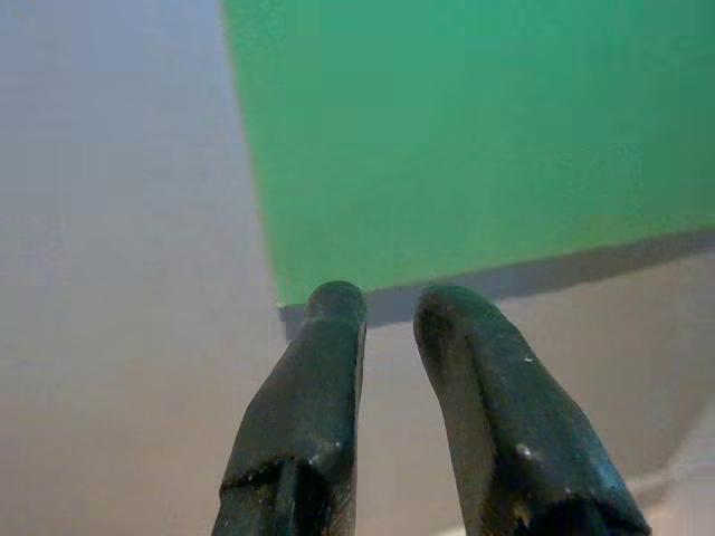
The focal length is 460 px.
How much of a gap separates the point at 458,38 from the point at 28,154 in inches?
10.93

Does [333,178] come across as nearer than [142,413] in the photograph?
Yes

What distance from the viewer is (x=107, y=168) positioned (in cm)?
29.2

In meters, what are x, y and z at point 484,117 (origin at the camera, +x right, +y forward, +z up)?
(0.088, 0.324, 0.107)

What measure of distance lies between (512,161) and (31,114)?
1.051 ft

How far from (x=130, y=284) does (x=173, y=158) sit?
11.0cm

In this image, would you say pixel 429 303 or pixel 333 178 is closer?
pixel 429 303

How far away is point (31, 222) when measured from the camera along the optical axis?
0.987ft

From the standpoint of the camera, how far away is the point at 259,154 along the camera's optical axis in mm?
303

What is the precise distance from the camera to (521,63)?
0.31m

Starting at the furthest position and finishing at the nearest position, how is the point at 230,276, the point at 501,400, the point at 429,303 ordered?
the point at 230,276 > the point at 429,303 > the point at 501,400

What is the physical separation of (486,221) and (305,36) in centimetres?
20.1

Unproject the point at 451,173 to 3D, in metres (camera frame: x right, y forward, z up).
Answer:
(0.068, 0.342, 0.071)

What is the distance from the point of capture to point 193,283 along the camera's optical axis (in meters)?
0.35

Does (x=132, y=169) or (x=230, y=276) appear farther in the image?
(x=230, y=276)

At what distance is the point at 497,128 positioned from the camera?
1.085 feet

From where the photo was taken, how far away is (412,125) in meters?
0.32

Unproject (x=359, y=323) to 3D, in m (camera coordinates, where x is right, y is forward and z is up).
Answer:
(0.000, 0.082, -0.010)

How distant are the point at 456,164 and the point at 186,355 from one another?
0.28 meters

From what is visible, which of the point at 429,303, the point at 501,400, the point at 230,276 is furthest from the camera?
the point at 230,276

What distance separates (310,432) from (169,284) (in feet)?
1.07

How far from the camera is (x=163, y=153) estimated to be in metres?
0.29

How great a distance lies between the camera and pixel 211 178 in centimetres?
31.0
